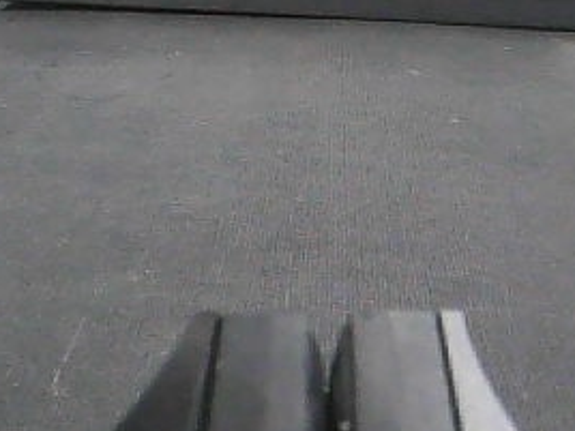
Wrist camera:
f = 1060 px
1. Which one is more in the foreground, the spot at pixel <123, 273> or the spot at pixel <183, 146>?
the spot at pixel <123, 273>
2. Find the distance between the spot at pixel <125, 213> and the camera. No need to be exact.
562 millimeters
3. When you look at this picture and think about how far things are from the camera, which would you say is nearer, the spot at pixel <11, 402> or the spot at pixel <565, 78>?
the spot at pixel <11, 402>
4. Say the depth of the spot at pixel <331, 161>. No need to be exact.
640 millimeters
5. How far is it from the spot at pixel <123, 273> over to the spot at pixel <183, 146>? No need to be exact.
169 millimeters
6. What's the z-distance of the spot at pixel <172, 342> from the camera? No need to be exact.
448 millimeters
